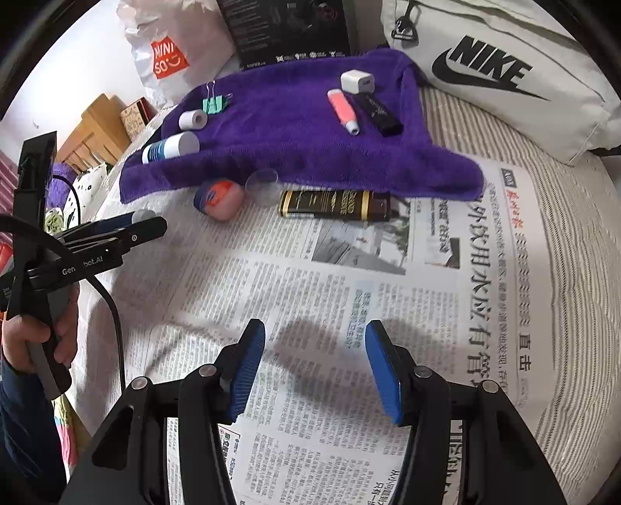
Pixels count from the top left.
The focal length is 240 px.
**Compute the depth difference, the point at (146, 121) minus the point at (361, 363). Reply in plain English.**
The depth of the point at (146, 121) minus the depth of the point at (361, 363) comes out to 44.3 cm.

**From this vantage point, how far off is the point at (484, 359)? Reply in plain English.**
In camera coordinates, the point at (484, 359) has a depth of 10.4 cm.

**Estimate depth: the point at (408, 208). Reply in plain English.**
Judging by eye, the point at (408, 208) is 15.7 cm from the camera.

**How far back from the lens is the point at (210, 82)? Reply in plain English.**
The point at (210, 82) sits 28.1 cm from the camera.

